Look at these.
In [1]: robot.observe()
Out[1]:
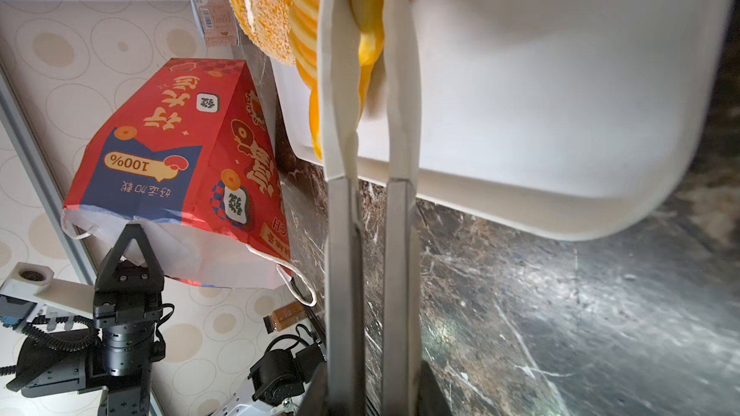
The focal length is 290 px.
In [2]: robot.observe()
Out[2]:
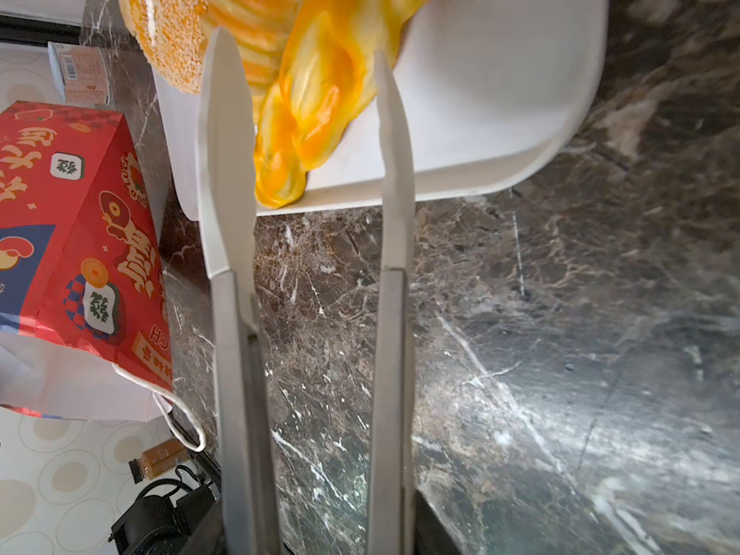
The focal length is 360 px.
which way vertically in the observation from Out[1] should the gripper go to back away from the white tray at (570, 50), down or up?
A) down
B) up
A
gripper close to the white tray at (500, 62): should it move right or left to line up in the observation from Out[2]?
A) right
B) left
A
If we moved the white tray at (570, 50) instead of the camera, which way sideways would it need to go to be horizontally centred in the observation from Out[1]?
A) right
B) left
B
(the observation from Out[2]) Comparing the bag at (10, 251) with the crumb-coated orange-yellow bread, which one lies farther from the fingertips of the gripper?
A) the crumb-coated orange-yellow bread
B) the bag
B
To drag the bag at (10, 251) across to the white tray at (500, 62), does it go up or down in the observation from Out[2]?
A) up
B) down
A
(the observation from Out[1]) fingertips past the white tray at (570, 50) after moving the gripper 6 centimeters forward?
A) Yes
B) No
A
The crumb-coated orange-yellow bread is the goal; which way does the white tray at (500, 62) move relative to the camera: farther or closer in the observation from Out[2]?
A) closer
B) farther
B
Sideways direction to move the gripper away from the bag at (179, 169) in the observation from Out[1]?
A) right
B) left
A
